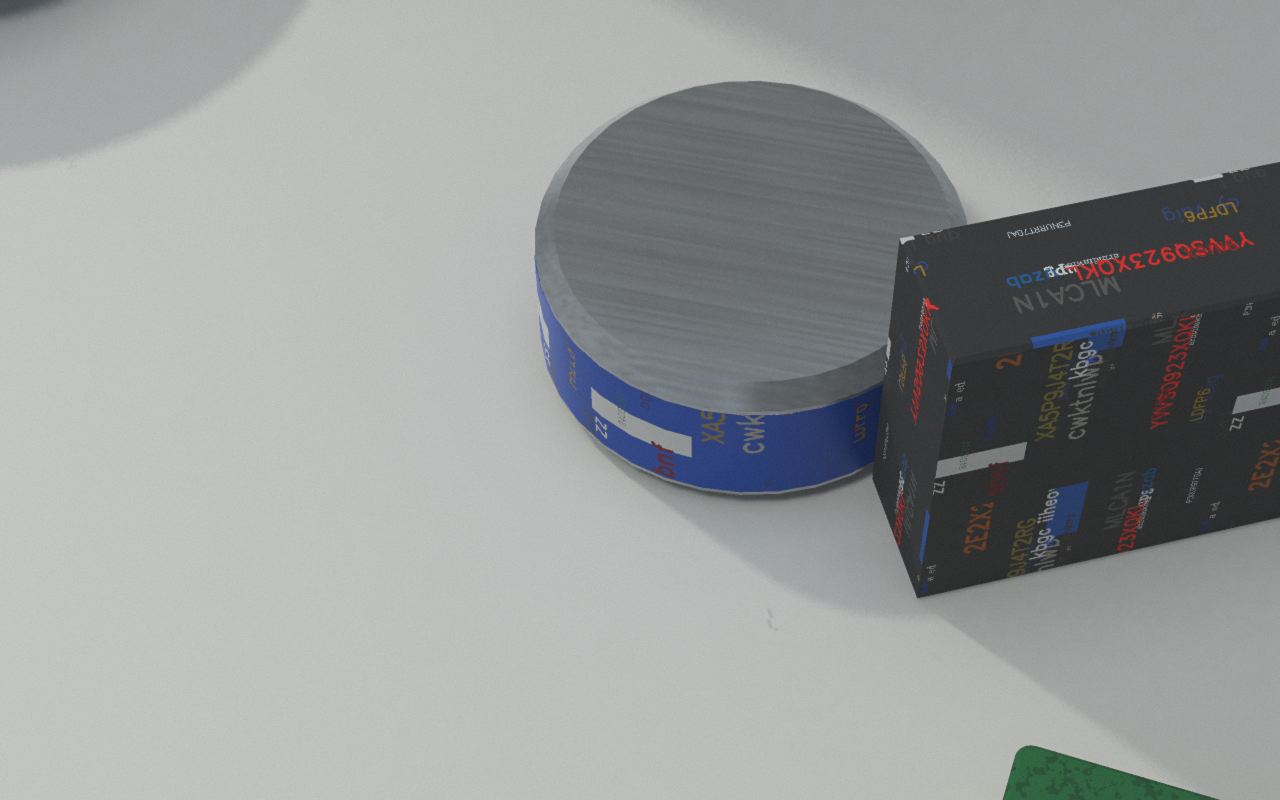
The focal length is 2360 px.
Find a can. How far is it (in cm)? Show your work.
Position in the image: (732, 281)
Endpoints: (652, 474), (803, 86)
Size in the image = √((803 − 652)² + (474 − 86)²) = 416 px
Real size ≈ 8.6 cm
Distance = focal length × real size / size in the image = 2360 × 8.6 / 416 = 48.8 cm
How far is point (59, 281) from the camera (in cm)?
49.7
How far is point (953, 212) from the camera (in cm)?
46.0
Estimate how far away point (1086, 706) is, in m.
0.43
